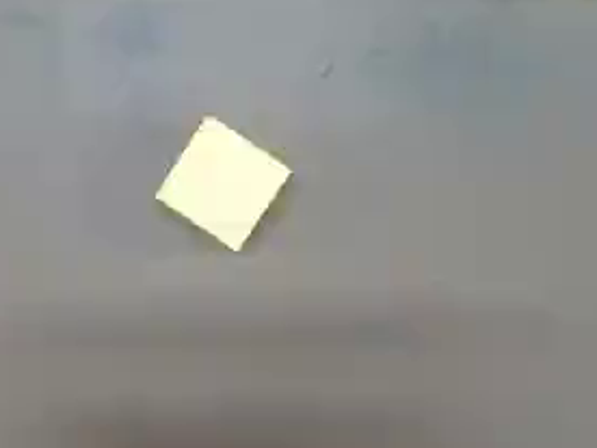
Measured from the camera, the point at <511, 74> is 589 millimeters away.
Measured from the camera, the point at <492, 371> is 604 millimeters away.
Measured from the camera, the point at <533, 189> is 596 millimeters away.
